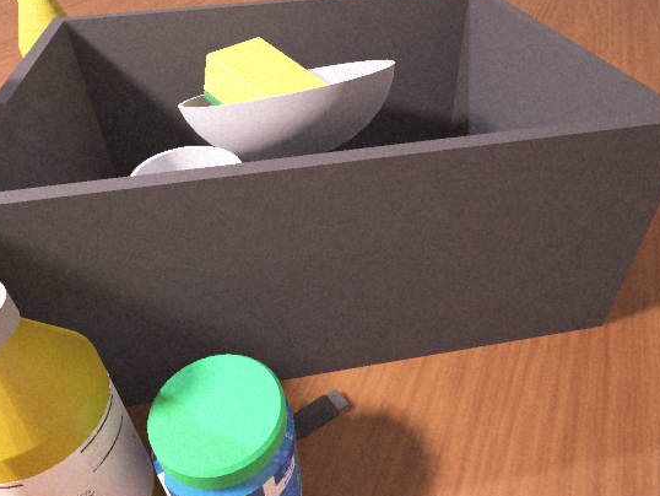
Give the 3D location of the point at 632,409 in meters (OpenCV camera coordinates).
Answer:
(0.195, 0.104, 0.338)

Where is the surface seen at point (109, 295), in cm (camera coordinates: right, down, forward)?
(-12.1, 2.6, 28.2)

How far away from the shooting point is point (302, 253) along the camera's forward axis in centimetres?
28.8

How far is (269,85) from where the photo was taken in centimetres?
37.9

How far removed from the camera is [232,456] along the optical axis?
220 millimetres

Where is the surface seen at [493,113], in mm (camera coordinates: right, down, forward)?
(155, -128, 485)

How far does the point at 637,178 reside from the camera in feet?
0.982

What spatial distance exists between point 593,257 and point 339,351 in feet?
0.583

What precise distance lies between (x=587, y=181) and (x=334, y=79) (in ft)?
0.828

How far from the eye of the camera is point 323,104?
33.3 cm

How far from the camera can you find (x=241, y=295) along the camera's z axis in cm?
30.0

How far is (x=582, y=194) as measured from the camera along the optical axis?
0.299 meters

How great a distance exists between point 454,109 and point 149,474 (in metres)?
0.468

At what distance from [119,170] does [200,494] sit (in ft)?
1.352

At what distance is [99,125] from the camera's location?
0.513m

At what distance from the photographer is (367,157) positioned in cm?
25.7

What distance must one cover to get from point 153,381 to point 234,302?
86 mm
